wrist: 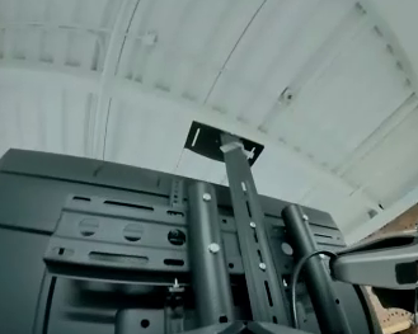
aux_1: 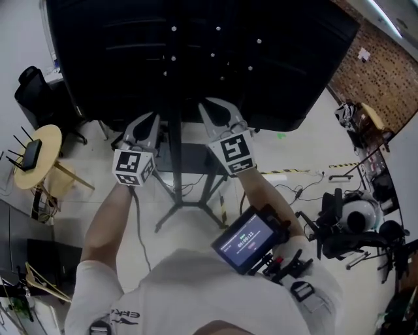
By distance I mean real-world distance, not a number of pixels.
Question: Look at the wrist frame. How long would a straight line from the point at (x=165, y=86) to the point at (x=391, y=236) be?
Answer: About 171 centimetres, straight-line.

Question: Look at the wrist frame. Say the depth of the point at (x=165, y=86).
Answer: I'd estimate 160 centimetres.

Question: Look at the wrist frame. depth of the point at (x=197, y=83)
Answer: The camera is 160 centimetres from the point at (x=197, y=83).

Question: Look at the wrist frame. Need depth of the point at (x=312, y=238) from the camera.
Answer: About 32 centimetres.

